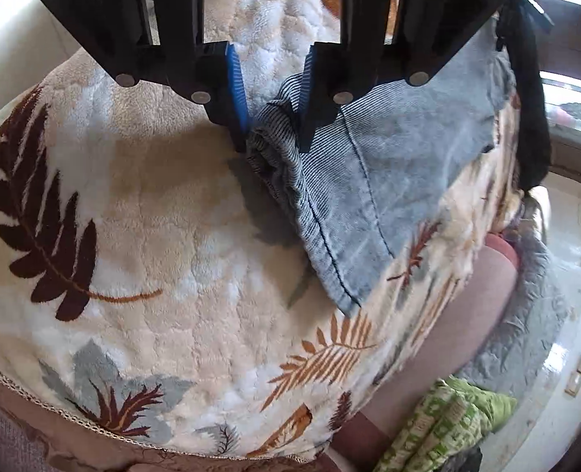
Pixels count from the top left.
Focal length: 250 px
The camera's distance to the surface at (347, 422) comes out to 48.3 centimeters.
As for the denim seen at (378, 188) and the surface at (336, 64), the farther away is the denim seen at (378, 188).
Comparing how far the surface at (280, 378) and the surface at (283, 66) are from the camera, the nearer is the surface at (283, 66).
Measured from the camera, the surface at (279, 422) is 26.3 centimeters away.
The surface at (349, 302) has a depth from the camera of 19.1 centimeters.
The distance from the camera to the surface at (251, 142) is 10.8 centimeters.
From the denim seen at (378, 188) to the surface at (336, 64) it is 12.0 centimeters.
